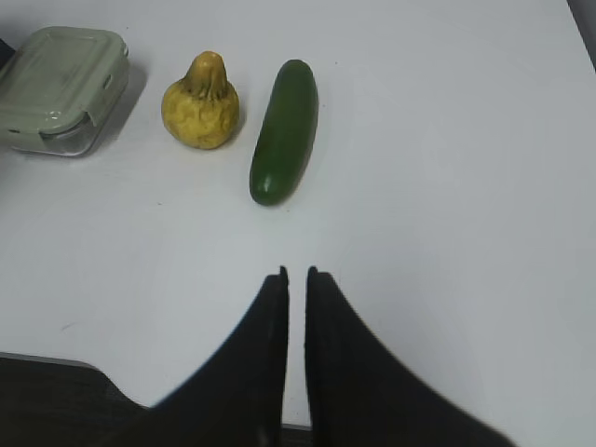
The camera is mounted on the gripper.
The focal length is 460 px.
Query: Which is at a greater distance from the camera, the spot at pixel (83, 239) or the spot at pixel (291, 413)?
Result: The spot at pixel (83, 239)
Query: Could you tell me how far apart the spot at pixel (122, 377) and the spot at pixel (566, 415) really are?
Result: Approximately 11.9 inches
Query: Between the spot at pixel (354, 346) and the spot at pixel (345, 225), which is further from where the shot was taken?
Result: The spot at pixel (345, 225)
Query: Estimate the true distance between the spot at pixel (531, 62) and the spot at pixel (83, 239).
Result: Approximately 19.5 inches
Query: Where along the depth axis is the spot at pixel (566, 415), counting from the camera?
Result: Approximately 12.0 inches
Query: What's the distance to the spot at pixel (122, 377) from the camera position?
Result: Approximately 12.8 inches
